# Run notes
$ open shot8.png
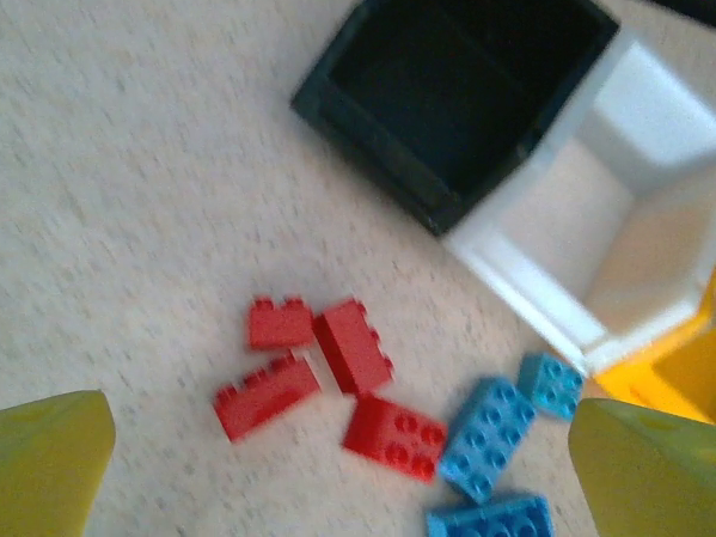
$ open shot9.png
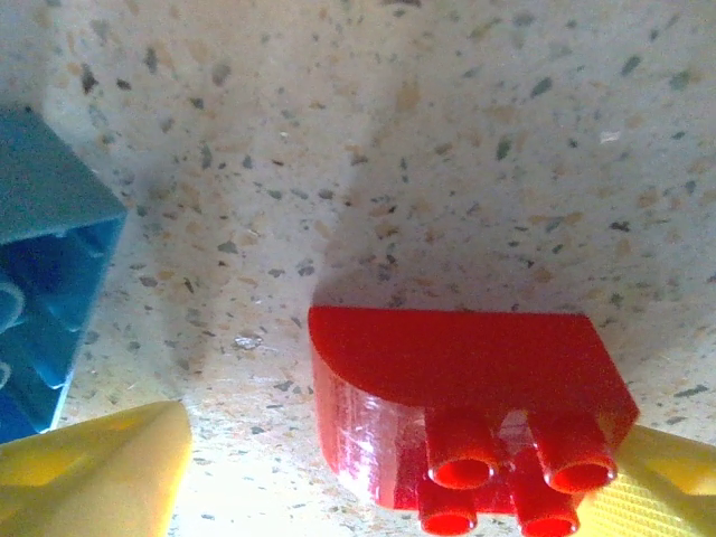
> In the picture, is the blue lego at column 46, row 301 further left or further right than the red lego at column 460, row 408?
left
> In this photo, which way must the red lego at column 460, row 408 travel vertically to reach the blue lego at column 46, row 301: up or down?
up
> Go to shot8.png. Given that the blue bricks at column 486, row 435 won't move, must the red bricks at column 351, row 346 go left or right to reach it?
right
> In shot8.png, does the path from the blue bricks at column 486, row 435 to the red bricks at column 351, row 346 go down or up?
up
